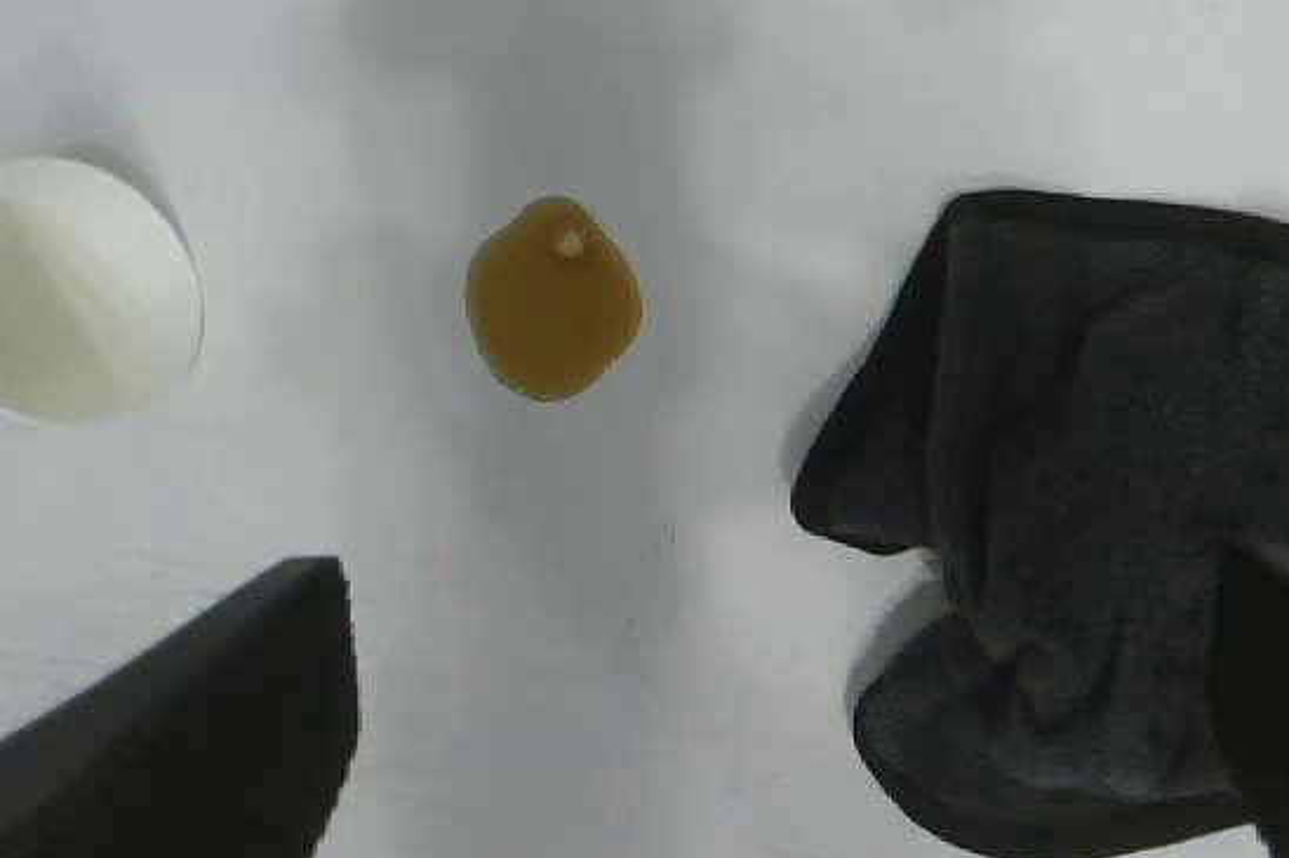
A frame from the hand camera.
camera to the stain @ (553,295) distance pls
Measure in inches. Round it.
11 in, roughly.
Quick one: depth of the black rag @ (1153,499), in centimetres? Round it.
21 cm from the camera.
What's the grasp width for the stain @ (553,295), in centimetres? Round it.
4 cm, roughly.
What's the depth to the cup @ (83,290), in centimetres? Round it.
32 cm, roughly.
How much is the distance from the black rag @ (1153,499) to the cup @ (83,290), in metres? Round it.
Roughly 0.27 m.
